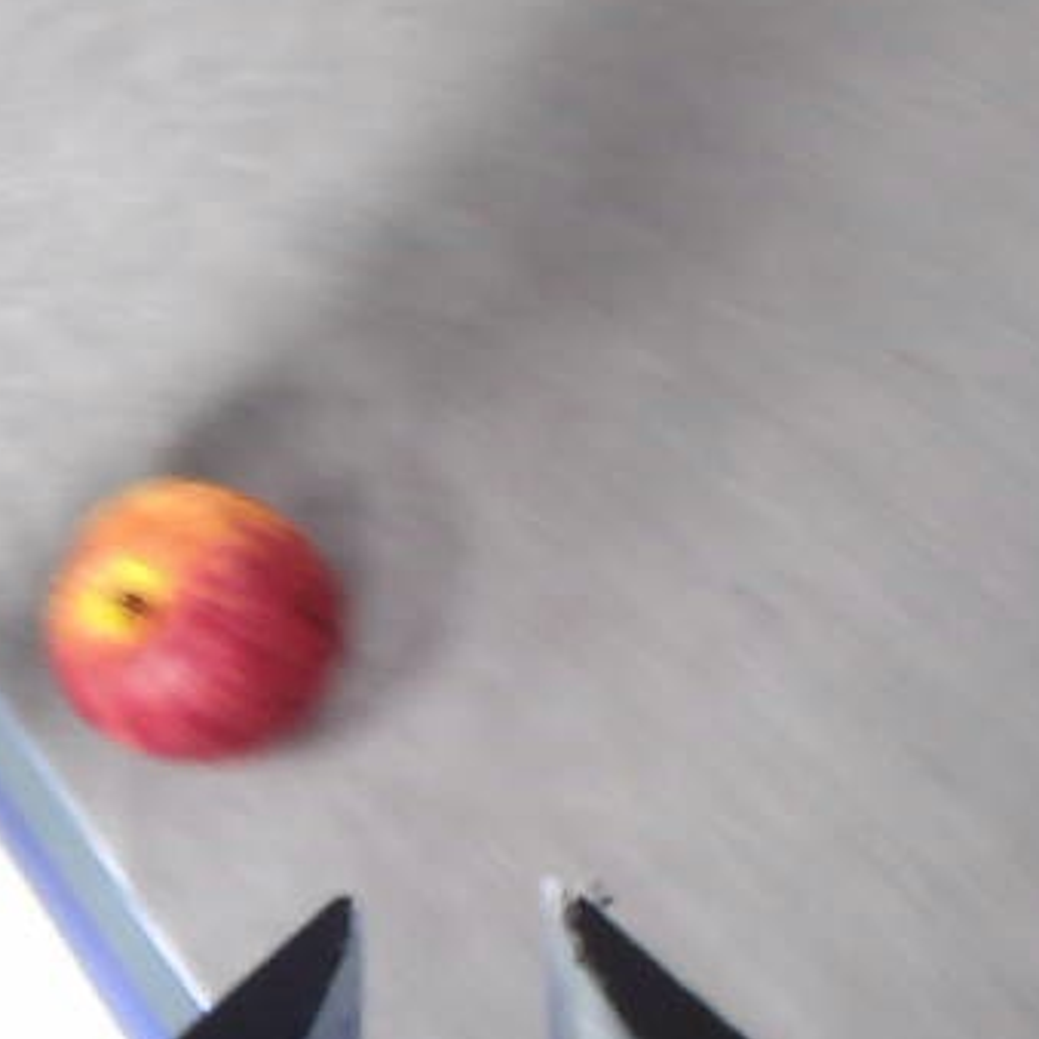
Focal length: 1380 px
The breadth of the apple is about 73 mm.
